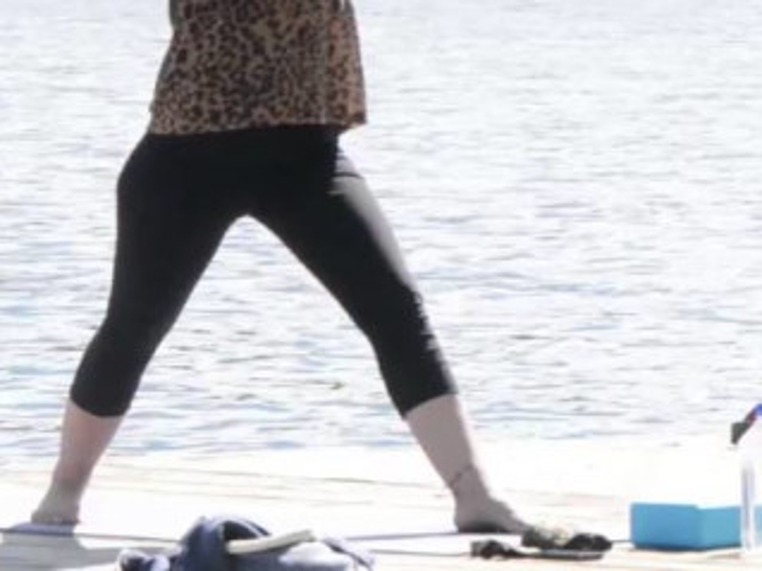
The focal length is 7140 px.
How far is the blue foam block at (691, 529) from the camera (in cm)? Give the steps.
Edges: (629, 525), (740, 525)
True size ≈ 21.4 cm
Size in pixels = 740 - 629 = 111 px
Distance from the camera = focal length × true size / size in pixels = 7140 × 21.4 / 111 = 1376.5 cm
